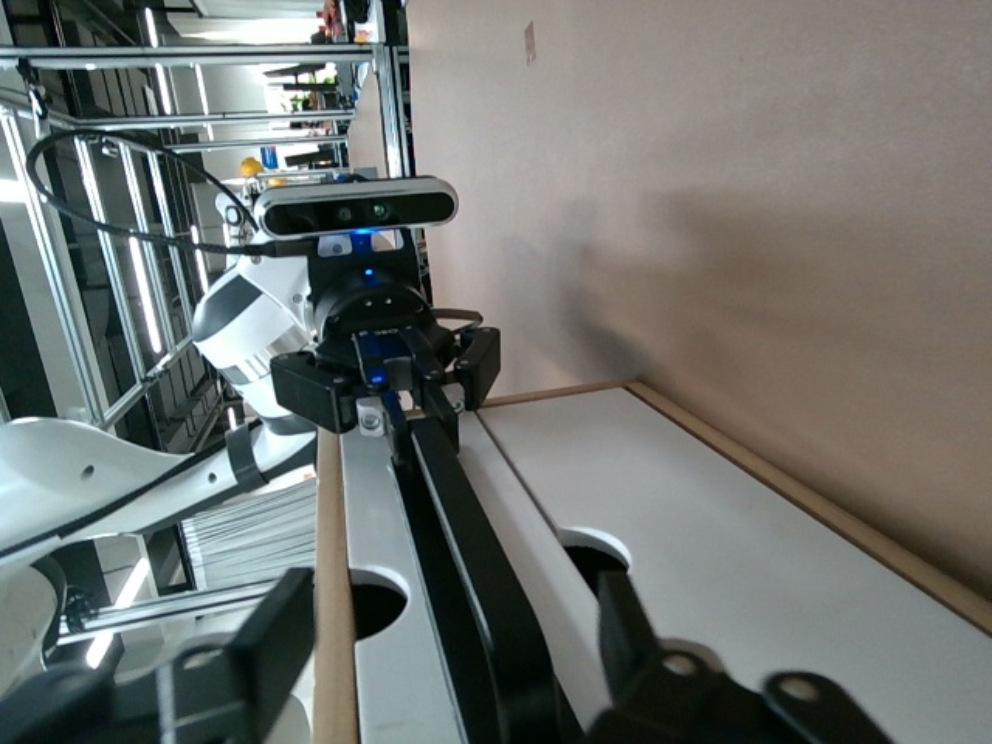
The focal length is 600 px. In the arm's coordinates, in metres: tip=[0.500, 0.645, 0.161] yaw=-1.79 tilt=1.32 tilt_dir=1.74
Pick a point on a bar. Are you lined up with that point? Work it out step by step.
Bar: at (450, 513)
Where the gripper would land if it went straight down: (924, 485)
Offset right in the image ≈ -0.024 m
Offset up in the image ≈ 0.009 m, after correcting for the viewing angle (in raw pixels, the point is below the landing spot)
Image right, in the arm's axes = (cos(yaw), sin(yaw)) = (cos(-1.79), sin(-1.79)) = (-0.217, -0.976)
Image up, in the arm's axes = (-sin(yaw), cos(yaw)) = (0.976, -0.217)
Move = offset right * image right + offset up * image up = -0.024 * (-0.217, -0.976) + 0.009 * (0.976, -0.217) = (0.014, 0.021) m
Goal = tip + move = (0.500, 0.645) + (0.014, 0.021) = (0.514, 0.666) m
Distance to move = sqrt(0.014^2 + 0.021^2) = 0.025 m
Lined up (within 0.02 m)? 0.025 >= 0.02, so no
